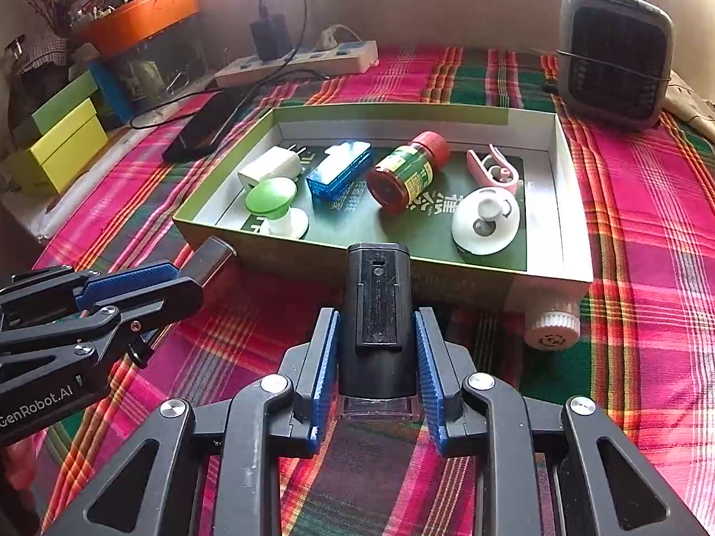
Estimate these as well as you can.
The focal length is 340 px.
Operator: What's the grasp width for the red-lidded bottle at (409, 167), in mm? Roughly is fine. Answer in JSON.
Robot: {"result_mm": 30}
